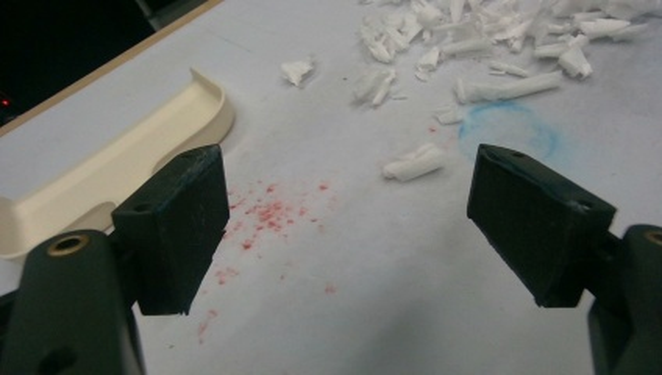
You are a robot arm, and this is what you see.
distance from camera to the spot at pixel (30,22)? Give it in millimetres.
Estimated at 1333 mm.
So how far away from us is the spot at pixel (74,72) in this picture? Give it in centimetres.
Roughly 147.7 cm from the viewpoint.
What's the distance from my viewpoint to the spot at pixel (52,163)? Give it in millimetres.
About 285 mm.
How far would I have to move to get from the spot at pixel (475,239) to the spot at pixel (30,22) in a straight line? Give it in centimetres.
I'd say 185.2 cm.
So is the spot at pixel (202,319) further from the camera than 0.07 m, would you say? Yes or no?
yes
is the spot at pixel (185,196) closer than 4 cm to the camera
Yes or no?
no
